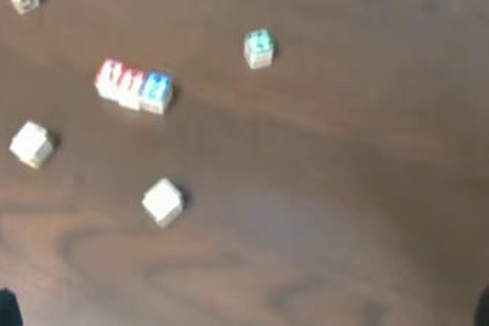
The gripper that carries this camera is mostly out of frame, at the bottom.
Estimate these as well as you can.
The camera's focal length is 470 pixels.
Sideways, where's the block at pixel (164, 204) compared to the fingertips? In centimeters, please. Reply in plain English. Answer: Measured sideways from the fingers, the position of the block at pixel (164, 204) is 8.5 centimeters left.
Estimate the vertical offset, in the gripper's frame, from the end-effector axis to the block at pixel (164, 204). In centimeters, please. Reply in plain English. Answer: For the arm to point straight at the block at pixel (164, 204), its up/down shift in gripper coordinates is 18.7 centimeters down.
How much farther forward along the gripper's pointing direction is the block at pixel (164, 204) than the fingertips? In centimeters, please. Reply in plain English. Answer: In the gripper's forward direction, the gap from the tips to the block at pixel (164, 204) measures 36.0 centimeters.
